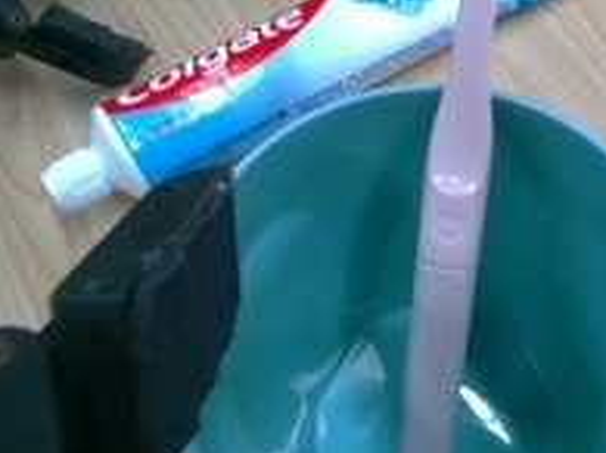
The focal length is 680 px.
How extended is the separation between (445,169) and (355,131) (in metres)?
0.023

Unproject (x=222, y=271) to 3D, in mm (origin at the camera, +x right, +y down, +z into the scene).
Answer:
(-10, 6, 90)

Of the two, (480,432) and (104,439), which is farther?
(480,432)

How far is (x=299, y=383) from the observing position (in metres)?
0.179

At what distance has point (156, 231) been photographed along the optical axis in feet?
0.262

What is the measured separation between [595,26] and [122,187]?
0.620 ft

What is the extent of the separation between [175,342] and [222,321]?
0.56 inches

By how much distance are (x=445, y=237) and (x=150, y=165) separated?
121 mm

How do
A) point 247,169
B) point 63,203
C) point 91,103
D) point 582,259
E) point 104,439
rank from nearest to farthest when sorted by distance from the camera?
point 104,439, point 247,169, point 582,259, point 63,203, point 91,103

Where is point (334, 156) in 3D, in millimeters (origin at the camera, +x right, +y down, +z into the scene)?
(7, -15, 143)

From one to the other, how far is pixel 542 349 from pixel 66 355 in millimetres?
134

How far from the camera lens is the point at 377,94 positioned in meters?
0.132

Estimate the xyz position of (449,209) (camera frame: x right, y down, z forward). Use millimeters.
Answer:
(28, -3, 128)

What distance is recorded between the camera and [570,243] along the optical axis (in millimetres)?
142

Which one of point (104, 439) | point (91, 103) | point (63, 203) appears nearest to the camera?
point (104, 439)

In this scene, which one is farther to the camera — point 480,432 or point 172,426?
point 480,432

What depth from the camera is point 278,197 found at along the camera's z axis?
14.1 centimetres

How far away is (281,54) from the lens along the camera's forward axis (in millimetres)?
232

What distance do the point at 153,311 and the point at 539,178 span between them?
95 mm

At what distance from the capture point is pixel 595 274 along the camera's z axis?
0.453 ft

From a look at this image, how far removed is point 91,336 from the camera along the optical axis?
0.069 meters

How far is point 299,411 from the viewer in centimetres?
18.2

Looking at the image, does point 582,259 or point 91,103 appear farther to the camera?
point 91,103
